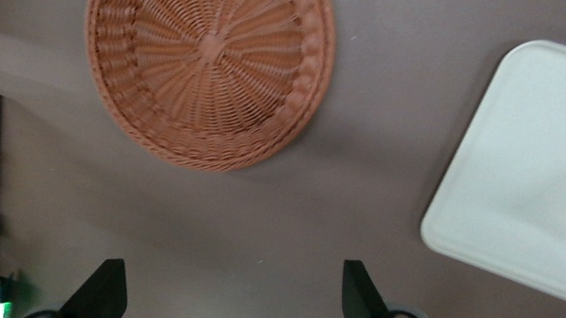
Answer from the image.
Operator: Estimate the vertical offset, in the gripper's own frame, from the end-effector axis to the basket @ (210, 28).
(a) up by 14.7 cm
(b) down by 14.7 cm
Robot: a
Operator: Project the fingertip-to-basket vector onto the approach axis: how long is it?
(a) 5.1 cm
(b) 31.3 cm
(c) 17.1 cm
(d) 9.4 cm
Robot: b
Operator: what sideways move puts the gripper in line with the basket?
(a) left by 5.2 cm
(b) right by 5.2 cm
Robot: a
